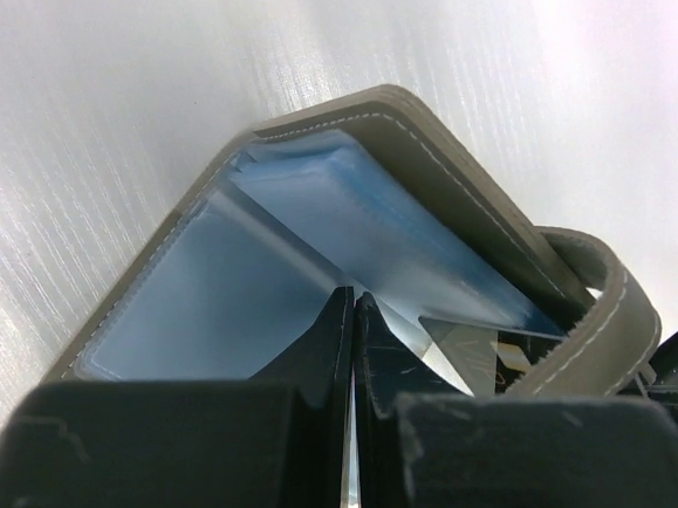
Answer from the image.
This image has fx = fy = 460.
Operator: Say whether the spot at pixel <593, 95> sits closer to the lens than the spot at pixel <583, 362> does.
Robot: no
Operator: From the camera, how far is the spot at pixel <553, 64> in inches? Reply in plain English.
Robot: Approximately 7.0 inches.
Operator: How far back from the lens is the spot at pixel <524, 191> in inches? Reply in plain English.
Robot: The camera is 7.2 inches from the spot at pixel <524, 191>.
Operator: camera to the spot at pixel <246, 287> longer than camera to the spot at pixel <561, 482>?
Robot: yes
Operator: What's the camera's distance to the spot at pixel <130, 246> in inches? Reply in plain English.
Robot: Somewhere near 4.9 inches.
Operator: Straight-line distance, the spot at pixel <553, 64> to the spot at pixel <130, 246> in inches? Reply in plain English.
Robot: ~6.6 inches
